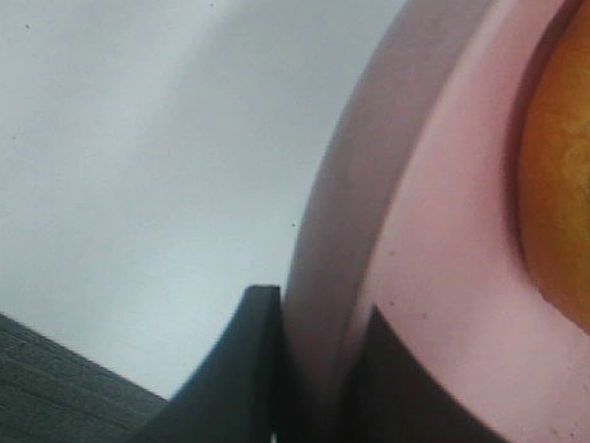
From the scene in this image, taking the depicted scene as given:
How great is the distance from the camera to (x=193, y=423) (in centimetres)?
7.5

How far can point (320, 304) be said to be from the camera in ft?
0.30

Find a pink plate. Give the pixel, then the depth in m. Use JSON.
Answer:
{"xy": [432, 264], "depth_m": 0.144}

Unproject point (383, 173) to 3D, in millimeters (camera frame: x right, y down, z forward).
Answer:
(12, -7, 86)

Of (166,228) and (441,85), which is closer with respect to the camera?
(441,85)

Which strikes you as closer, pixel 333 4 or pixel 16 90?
pixel 16 90

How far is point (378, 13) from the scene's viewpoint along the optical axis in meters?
0.33

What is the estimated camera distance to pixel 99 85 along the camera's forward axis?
24.3 cm

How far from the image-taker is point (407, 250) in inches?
5.38

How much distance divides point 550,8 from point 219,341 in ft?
0.34

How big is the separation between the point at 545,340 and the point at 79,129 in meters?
0.18

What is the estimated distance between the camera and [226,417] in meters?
0.08

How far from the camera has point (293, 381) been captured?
96mm

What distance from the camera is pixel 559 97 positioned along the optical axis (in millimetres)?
140

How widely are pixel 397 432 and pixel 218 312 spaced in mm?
252

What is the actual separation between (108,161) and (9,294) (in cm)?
6.2

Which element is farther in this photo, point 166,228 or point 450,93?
point 166,228

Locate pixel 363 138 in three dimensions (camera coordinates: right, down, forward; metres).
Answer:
(0.010, -0.012, 0.092)
